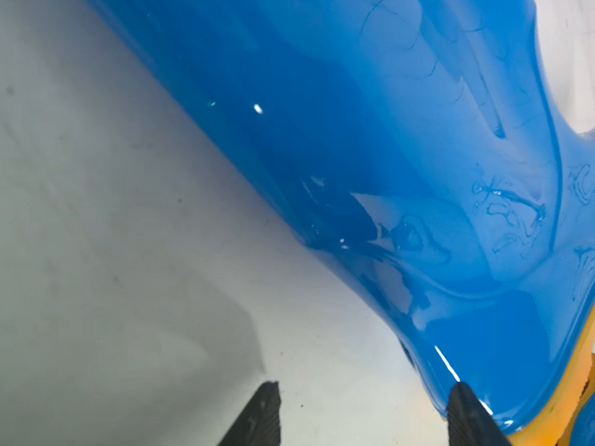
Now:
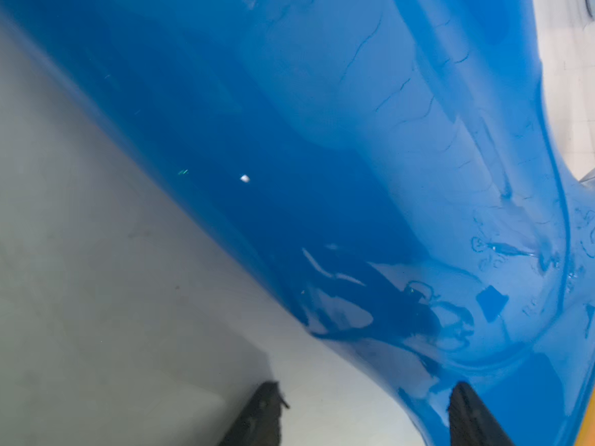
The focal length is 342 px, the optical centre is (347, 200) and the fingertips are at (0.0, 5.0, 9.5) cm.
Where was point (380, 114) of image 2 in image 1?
[375, 45]
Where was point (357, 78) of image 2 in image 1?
[353, 10]
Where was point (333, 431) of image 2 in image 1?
[331, 356]
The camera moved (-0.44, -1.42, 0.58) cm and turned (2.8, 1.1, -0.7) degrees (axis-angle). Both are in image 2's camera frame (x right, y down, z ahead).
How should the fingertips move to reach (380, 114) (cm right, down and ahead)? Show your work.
Same point in image 1: (375, 45)
Lens distortion: small, but non-square pixels can throw off triangulation
Depth by eye ≈ 9.9 cm
Right of the camera = (x - centre x) * depth / focal length = (380 - 347) * 9.9 / 342 = 1.0 cm
Down from the camera = (y - centre y) * depth / focal length = (114 - 200) * 9.9 / 342 = -2.5 cm
From the fingertips = (right, down, depth) - fingertips = (1.0, -2.5, 9.9) - (0.0, 5.0, 9.5) = (1.0, -7.5, 0.4) cm
Between the fingers? no
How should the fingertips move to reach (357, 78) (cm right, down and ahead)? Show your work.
Same point in image 1: (353, 10)
Lens distortion: small, but non-square pixels can throw off triangulation
Depth by eye ≈ 9.3 cm
Right of the camera ≈ 0.3 cm
Down from the camera ≈ -3.1 cm
From the fingertips = (right, down, depth) - fingertips = (0.3, -3.1, 9.3) - (0.0, 5.0, 9.5) = (0.3, -8.1, -0.2) cm
Between the fingers? no
